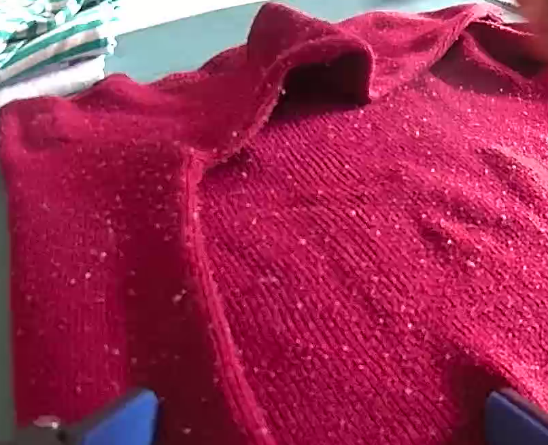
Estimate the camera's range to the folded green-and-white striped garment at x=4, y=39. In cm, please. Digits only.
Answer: 36.9
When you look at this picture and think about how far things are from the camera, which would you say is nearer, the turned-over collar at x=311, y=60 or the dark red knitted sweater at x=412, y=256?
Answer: dark red knitted sweater
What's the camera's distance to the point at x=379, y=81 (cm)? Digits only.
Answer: 30.7
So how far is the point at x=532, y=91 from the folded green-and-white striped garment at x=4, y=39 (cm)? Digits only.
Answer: 41.1
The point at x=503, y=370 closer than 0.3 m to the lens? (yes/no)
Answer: yes
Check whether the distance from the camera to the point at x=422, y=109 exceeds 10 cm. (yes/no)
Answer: yes
